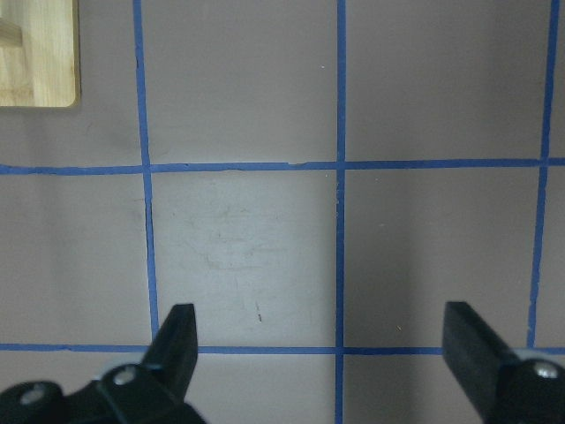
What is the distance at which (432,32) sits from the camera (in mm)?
474

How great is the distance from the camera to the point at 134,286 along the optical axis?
0.530m

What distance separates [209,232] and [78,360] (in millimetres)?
252

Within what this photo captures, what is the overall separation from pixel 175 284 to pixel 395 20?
416mm

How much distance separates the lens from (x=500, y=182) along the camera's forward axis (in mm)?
494

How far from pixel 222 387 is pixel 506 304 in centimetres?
37.7

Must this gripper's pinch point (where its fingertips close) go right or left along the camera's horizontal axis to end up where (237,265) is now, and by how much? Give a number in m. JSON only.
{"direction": "left", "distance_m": 0.077}

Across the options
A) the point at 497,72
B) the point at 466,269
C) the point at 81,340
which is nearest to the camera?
the point at 497,72

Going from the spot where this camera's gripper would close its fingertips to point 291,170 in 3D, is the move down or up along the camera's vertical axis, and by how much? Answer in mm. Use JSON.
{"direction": "up", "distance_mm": 88}

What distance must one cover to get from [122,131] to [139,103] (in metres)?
0.040

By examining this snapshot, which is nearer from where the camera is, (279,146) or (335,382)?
(279,146)

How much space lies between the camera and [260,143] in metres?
0.499

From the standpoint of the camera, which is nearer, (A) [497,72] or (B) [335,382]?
(A) [497,72]

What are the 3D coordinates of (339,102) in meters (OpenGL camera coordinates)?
(0.059, 0.127, -0.489)

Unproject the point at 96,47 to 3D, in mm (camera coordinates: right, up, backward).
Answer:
(-230, 195, -491)

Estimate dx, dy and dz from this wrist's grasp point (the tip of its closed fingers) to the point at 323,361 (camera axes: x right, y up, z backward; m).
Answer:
(0.032, -0.157, -0.374)

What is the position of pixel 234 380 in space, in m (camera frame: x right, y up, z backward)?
(-0.073, -0.223, -0.542)

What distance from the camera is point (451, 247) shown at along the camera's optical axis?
507 millimetres

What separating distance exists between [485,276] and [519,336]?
0.091m

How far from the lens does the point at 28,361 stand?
551 millimetres

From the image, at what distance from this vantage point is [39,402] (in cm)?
9.0

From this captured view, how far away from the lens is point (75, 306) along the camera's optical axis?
537 millimetres

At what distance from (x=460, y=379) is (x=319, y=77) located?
0.413 meters

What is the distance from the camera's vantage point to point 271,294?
0.524m

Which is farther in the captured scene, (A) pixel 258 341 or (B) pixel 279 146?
(A) pixel 258 341

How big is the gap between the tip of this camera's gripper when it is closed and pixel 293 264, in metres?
0.360

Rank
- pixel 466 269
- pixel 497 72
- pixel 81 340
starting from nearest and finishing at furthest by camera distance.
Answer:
pixel 497 72 → pixel 466 269 → pixel 81 340
